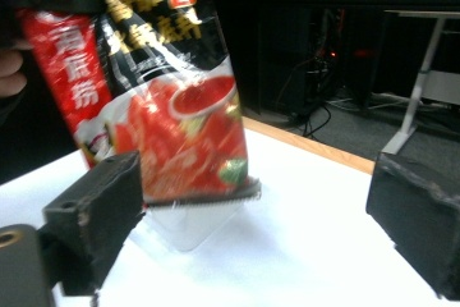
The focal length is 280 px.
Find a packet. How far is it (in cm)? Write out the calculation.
Location: (134, 63)
Opposite edges: (63, 116), (234, 81)
Apparent size = √((234 − 63)² + (116 − 81)²) = 175 px
Actual size ≈ 13.5 cm
Distance = focal length × actual size / apparent size = 280 × 13.5 / 175 = 21.6 cm
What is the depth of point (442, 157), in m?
1.457
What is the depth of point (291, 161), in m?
0.502
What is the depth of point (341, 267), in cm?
32.8
